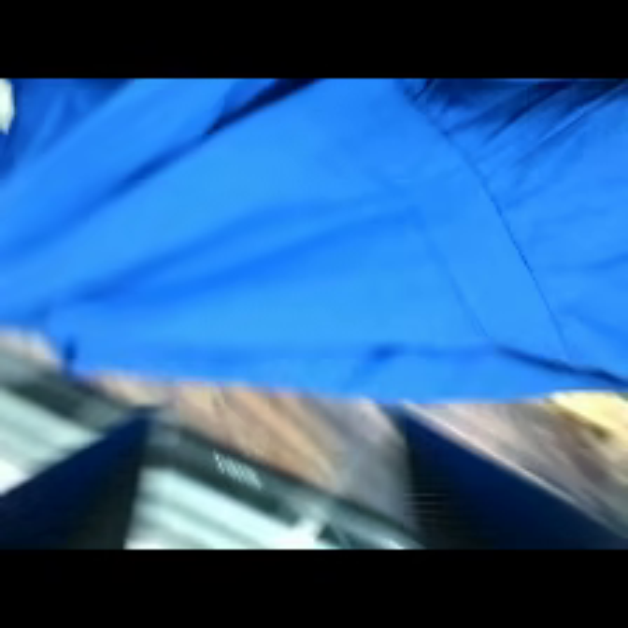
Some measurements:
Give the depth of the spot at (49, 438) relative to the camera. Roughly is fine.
446 mm.
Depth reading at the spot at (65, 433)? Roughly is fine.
It's 442 mm away.
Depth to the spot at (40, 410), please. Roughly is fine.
It's roughly 447 mm from the lens.
